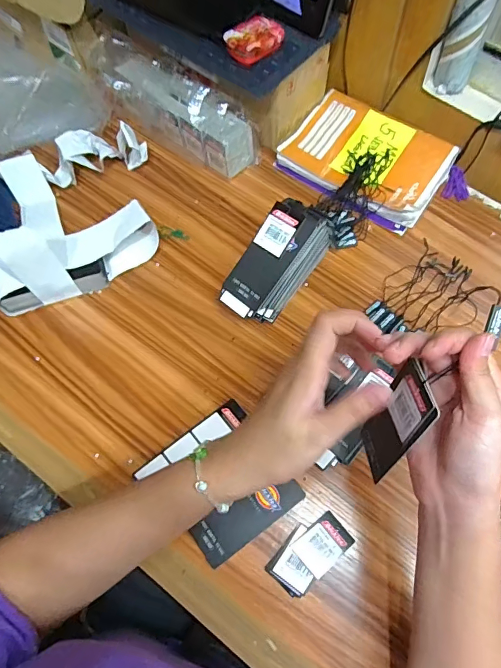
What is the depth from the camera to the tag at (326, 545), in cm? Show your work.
Opposite edges: (303, 564), (344, 528)
Actual size across the view ≈ 5.2 cm
Size in the image = √((344 - 303)² + (564 - 528)²) = 55 px
Focal length ≈ 420 px
Distance = focal length × actual size / size in the image = 420 × 5.2 / 55 = 39.7 cm
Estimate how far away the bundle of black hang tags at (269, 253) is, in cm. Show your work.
Opposite edges: (313, 208), (242, 318)
Actual size across the view ≈ 14.4 cm
Size in the image = √((313 - 242)² + (318 - 208)²) = 131 px
Distance = focal length × actual size / size in the image = 420 × 14.4 / 131 = 46.2 cm
